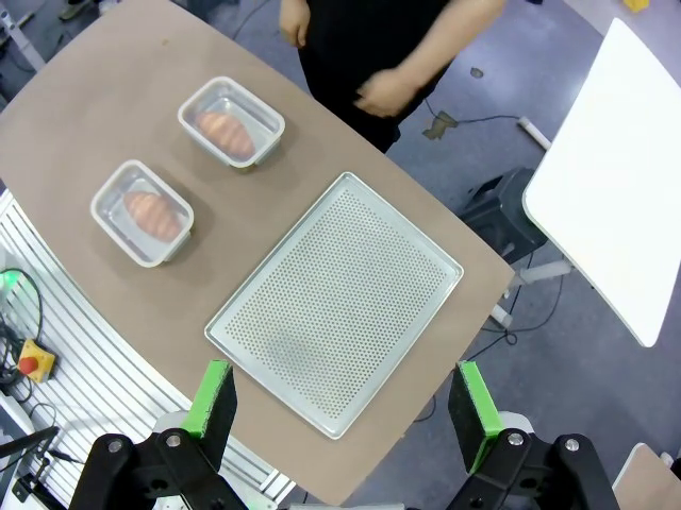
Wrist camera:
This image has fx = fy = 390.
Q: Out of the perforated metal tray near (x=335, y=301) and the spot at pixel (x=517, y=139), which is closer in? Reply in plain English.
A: Weighing the perforated metal tray near (x=335, y=301) against the spot at pixel (x=517, y=139) for camera distance, the nearer is the perforated metal tray near (x=335, y=301).
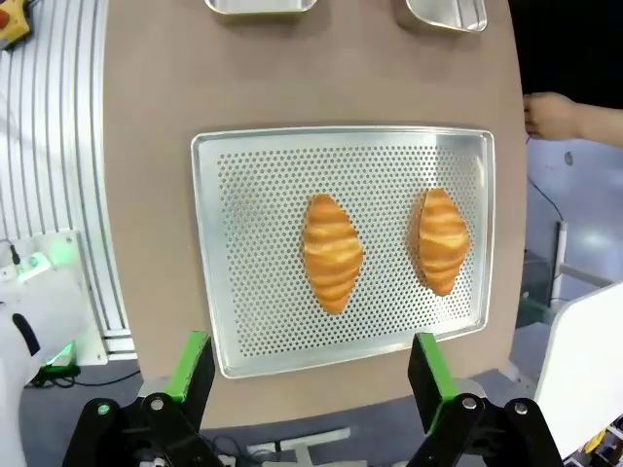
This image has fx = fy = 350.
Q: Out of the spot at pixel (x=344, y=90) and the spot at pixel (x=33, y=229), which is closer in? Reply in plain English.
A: Weighing the spot at pixel (x=344, y=90) against the spot at pixel (x=33, y=229) for camera distance, the nearer is the spot at pixel (x=344, y=90).
